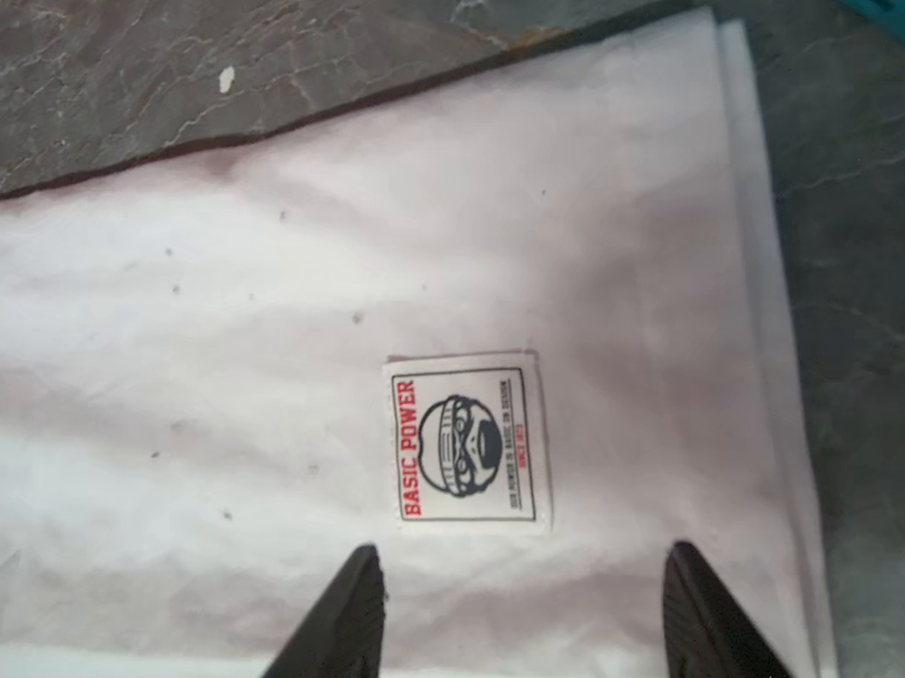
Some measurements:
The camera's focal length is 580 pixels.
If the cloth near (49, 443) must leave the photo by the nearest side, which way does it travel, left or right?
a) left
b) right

a

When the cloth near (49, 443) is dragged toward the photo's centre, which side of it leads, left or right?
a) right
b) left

a

